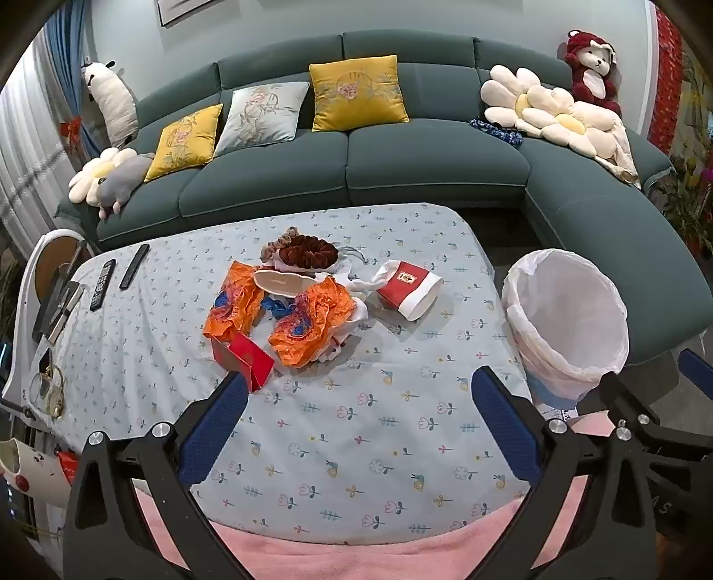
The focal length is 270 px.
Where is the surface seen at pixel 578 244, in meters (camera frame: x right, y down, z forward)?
(0.629, -0.128, 0.588)

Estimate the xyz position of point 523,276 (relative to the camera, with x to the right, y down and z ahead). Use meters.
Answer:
(0.268, -0.021, 0.384)

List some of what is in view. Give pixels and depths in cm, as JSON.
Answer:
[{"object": "teal sofa", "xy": [401, 164], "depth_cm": 86.6}, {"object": "worktop", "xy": [379, 428], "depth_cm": 29.3}, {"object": "red folded carton", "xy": [243, 362], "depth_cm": 31.2}]

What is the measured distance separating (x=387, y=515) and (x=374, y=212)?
53.3 centimetres

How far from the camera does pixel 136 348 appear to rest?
387 millimetres

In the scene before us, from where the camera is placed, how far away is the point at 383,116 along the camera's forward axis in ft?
3.389

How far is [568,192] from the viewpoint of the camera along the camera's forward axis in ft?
2.184

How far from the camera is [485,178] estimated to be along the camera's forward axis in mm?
857

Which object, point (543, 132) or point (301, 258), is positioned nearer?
point (301, 258)

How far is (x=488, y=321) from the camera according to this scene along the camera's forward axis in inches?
14.53

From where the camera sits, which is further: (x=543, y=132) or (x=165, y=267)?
(x=543, y=132)

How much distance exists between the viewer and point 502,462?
24.2cm

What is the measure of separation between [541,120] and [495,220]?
0.610 meters

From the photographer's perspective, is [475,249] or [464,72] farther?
[464,72]

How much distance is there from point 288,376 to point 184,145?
1339 mm

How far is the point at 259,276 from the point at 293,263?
0.190 feet

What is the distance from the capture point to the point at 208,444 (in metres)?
0.073

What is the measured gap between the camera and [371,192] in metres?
0.920
